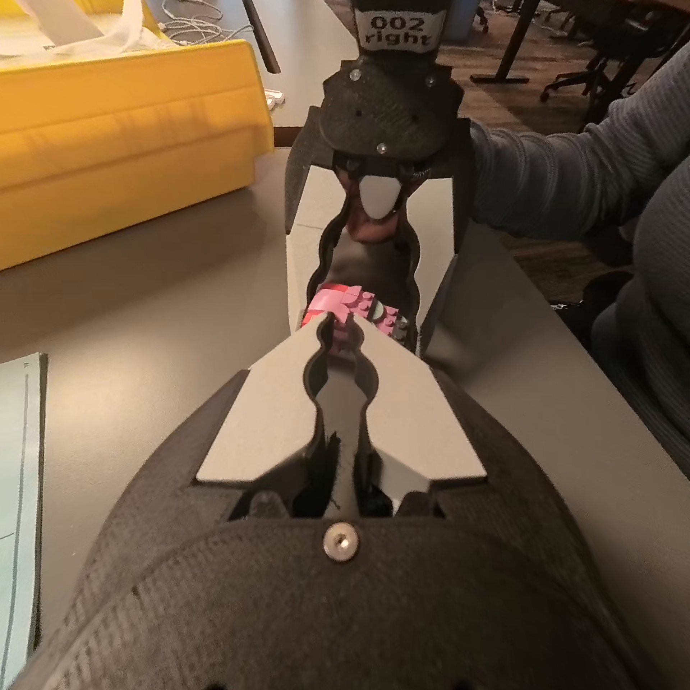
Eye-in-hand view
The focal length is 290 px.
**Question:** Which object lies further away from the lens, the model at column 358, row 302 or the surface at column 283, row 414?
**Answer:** model at column 358, row 302

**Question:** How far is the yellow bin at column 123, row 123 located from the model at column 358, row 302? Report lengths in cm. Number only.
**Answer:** 18.4

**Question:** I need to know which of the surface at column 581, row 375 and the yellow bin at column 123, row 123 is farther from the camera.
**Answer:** surface at column 581, row 375

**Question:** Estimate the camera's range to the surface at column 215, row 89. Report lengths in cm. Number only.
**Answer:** 19.5

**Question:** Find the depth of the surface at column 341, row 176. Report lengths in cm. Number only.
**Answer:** 18.2

